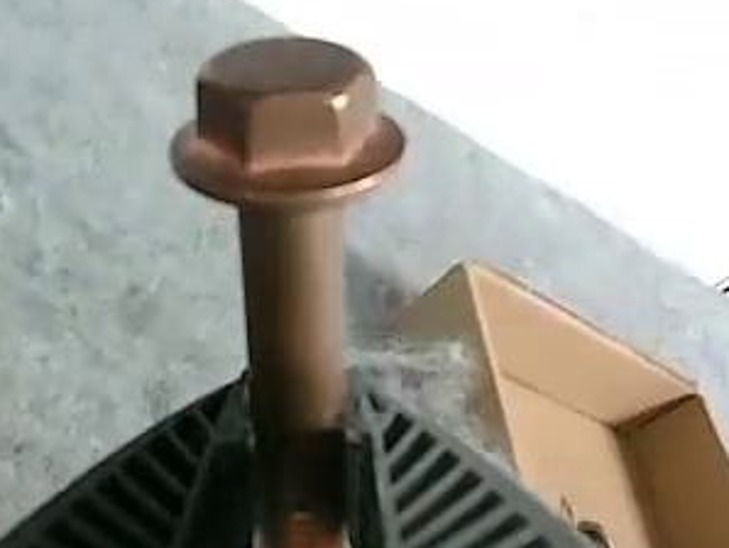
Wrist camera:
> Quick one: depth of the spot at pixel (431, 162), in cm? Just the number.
63.6
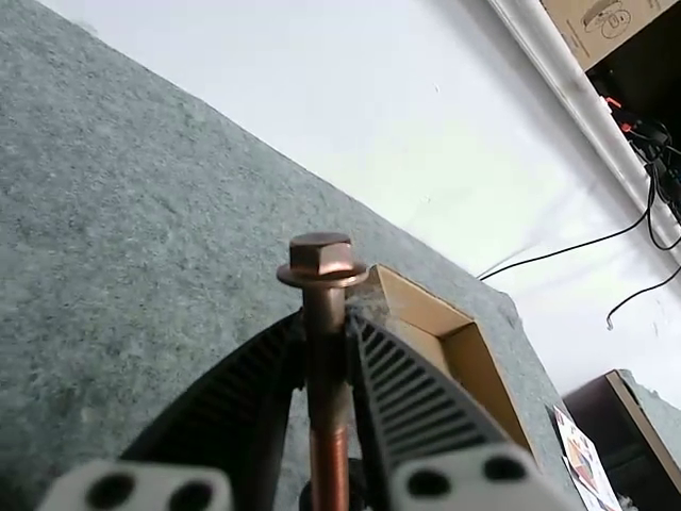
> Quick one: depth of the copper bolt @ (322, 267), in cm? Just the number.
10.6
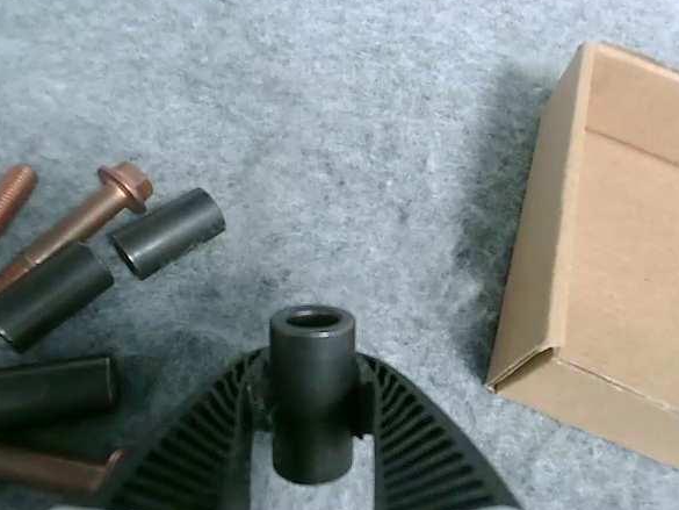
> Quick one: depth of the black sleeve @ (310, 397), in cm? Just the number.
11.0
